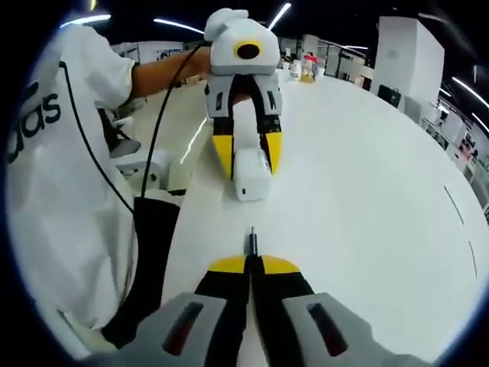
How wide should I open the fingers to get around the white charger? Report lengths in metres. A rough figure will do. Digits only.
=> 0.03
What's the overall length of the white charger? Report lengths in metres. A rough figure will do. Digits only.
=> 0.05
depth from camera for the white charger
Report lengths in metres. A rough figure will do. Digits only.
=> 0.15
